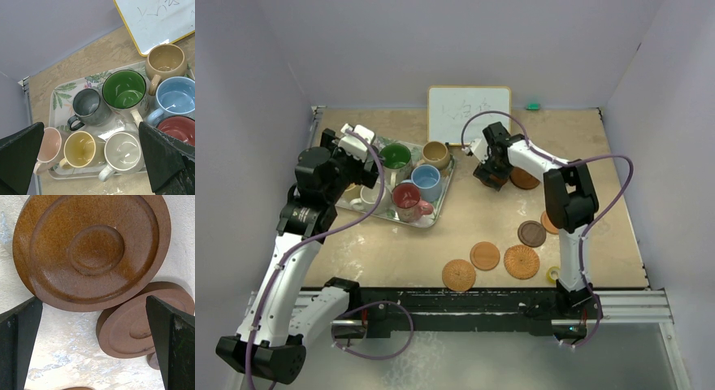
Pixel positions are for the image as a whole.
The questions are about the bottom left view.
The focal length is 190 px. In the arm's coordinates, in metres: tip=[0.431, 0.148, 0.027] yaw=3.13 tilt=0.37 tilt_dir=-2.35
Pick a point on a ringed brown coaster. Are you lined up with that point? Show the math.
Ringed brown coaster: pixel (92, 236)
Spot straight below the gripper: (92, 296)
Gap right in the image ≈ 0.000 m
Gap up in the image ≈ 0.051 m
Image right, in the arm's axes = (cos(yaw), sin(yaw)) = (cos(3.13), sin(3.13)) = (-1.000, 0.012)
Image up, in the arm's axes = (-sin(yaw), cos(yaw)) = (-0.012, -1.000)
Move = gap right · image right + gap up · image up = 0.000 · (-1.000, 0.012) + 0.051 · (-0.012, -1.000) = (-0.001, -0.051) m
Goal = tip + move = (0.431, 0.148) + (-0.001, -0.051) = (0.430, 0.097) m
Length of the move = √((-0.001)² + (-0.051)²) = 0.051 m
Lined up (within 0.02 m)? 0.051 ≥ 0.02, so no
